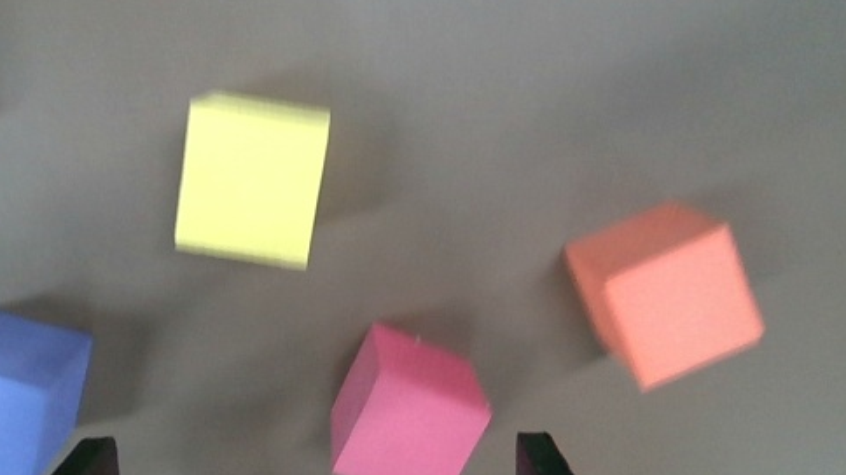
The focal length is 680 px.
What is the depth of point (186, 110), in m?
0.343
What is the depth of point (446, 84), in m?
0.344
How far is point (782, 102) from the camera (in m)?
0.352
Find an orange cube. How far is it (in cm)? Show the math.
Pixel: (663, 294)
Edges: (634, 216), (699, 367)
Size in the image = √((699 - 634)² + (367 - 216)²) = 164 px
Real size ≈ 8.1 cm
Distance from the camera = focal length · real size / size in the image = 680 · 8.1 / 164 = 33.6 cm
